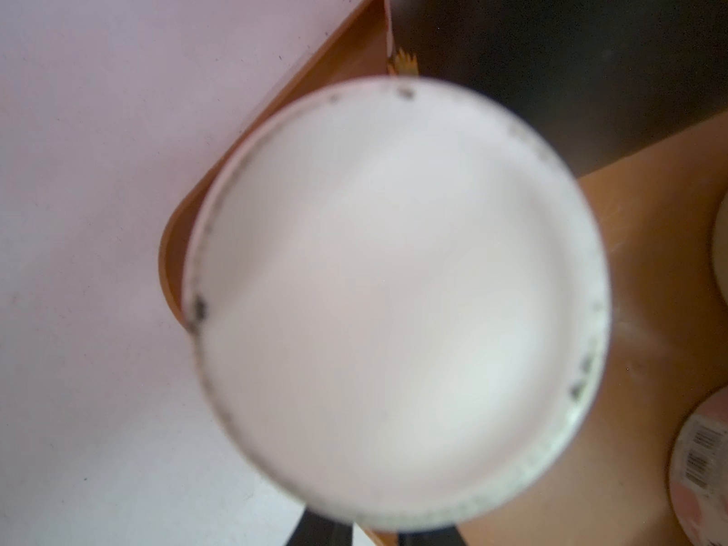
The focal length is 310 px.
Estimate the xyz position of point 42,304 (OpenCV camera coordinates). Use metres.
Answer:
(-0.160, 0.015, 0.158)

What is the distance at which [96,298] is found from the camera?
0.510ft

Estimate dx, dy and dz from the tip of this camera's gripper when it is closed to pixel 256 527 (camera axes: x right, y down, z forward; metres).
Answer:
(-0.055, 0.069, 0.060)

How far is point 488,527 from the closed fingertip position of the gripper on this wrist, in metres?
0.097

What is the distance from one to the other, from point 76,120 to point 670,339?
0.966 feet

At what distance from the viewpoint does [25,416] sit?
0.529ft

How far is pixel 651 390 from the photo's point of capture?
0.134 m

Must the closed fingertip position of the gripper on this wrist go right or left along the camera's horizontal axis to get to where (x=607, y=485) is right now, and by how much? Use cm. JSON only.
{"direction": "right", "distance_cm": 11.0}

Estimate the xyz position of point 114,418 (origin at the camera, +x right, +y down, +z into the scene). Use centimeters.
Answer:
(-12.5, 6.8, 15.8)

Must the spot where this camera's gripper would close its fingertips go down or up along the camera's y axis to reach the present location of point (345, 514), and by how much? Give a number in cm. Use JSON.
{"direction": "up", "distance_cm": 2.1}

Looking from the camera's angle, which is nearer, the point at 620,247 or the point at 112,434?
the point at 620,247

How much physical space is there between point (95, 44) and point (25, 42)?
0.036 meters

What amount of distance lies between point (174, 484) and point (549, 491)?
0.597 ft

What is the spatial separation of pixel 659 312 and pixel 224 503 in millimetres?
222

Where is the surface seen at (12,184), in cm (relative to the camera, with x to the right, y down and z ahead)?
(-17.4, -4.1, 15.6)

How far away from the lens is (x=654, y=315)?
0.133 meters

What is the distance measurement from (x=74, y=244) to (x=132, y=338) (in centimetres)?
5.2

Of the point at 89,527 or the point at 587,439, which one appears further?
the point at 89,527

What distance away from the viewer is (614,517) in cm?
13.9

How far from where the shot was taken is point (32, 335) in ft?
0.521

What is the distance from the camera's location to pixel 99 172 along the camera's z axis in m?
0.152

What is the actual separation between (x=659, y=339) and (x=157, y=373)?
23.6cm

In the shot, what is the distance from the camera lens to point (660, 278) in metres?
0.132

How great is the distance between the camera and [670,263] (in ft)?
0.430
